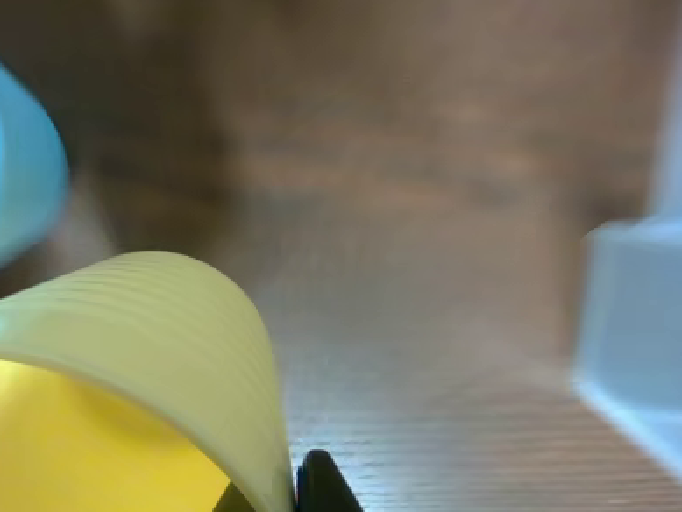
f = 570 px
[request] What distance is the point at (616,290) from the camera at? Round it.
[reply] 23 centimetres
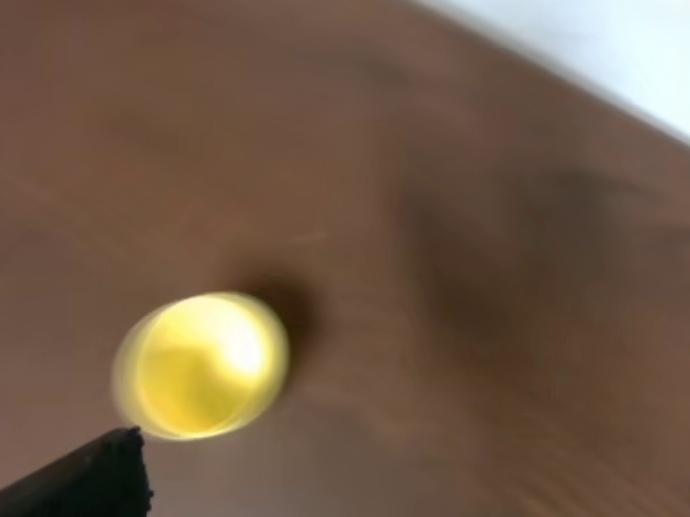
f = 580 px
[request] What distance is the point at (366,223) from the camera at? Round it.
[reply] 44 centimetres
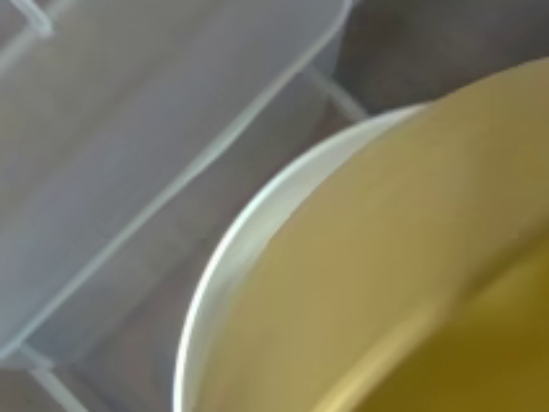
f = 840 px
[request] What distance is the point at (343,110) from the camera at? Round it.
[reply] 23 centimetres
